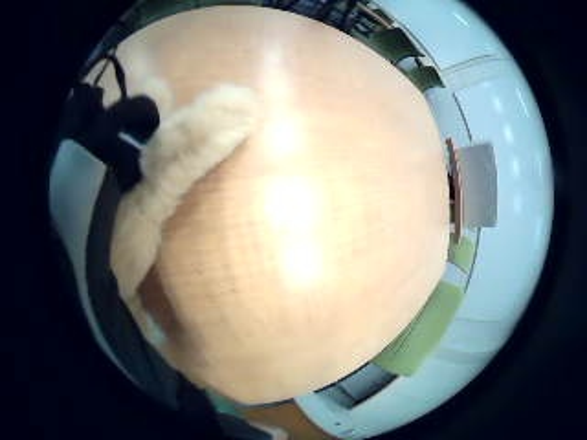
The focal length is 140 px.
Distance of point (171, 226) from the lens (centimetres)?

I'd say 4.4 cm.

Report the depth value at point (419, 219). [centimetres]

9.1 cm, roughly.

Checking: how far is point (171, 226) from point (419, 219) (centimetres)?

Close to 16.0 cm.

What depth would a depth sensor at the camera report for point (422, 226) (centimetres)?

Around 9.1 cm.

